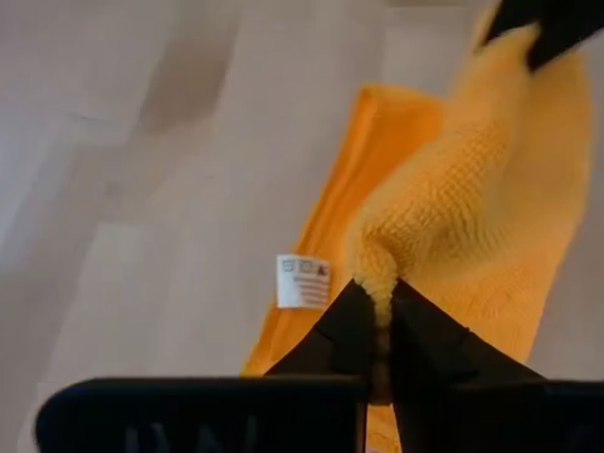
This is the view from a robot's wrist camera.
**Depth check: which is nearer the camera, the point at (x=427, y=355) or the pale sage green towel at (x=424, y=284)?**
I don't see the pale sage green towel anywhere in the frame.

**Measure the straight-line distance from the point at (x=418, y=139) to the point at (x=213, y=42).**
15.4 cm

